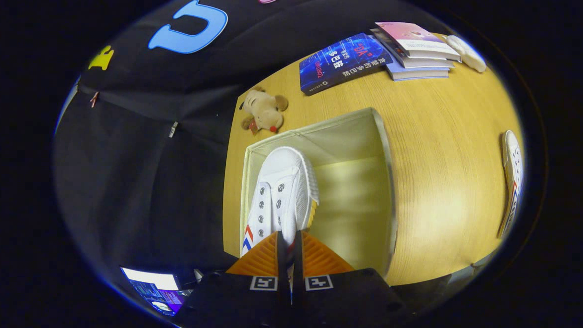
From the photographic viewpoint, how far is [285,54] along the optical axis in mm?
512

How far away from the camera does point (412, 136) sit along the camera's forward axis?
0.779 feet

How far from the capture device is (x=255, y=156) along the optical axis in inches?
9.51

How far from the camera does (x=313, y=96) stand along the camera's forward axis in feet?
1.372

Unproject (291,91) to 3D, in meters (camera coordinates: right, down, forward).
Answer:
(0.000, -0.274, 0.486)

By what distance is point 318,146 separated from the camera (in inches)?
9.13

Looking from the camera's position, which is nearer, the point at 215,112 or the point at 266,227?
the point at 266,227

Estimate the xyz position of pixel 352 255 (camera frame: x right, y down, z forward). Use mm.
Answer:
(118, 203, 250)

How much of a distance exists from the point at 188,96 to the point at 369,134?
3.101 ft

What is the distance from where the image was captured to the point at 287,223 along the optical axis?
0.443 feet

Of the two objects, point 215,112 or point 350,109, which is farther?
point 215,112

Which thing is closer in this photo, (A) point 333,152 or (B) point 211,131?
(A) point 333,152

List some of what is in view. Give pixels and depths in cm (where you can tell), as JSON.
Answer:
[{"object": "small plush dog", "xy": [264, 111], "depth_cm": 44.5}, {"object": "white sneaker", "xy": [279, 196]}, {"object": "open white storage box", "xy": [383, 182], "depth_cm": 25.6}, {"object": "lit screen", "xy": [155, 288]}, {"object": "blue book", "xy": [342, 62], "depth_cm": 31.2}]

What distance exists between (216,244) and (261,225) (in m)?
0.892

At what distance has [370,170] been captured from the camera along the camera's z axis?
0.910 ft

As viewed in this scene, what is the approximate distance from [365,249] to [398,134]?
0.840 feet

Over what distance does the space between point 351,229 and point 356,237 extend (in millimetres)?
20

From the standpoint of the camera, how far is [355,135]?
7.24 inches
